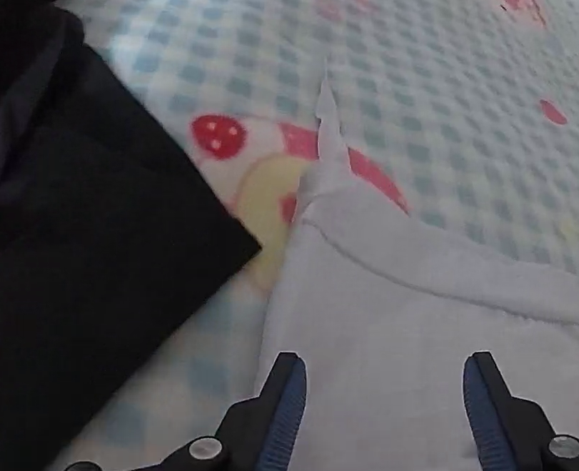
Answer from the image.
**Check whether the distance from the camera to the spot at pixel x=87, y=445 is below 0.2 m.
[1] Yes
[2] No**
1

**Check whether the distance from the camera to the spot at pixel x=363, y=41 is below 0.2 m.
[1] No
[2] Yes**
1

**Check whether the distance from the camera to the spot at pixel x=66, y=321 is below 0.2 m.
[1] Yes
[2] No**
1

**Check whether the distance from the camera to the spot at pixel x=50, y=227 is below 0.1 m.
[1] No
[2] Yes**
1

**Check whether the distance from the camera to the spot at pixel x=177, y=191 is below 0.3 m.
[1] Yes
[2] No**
1

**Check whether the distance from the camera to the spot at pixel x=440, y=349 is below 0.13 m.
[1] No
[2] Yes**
1

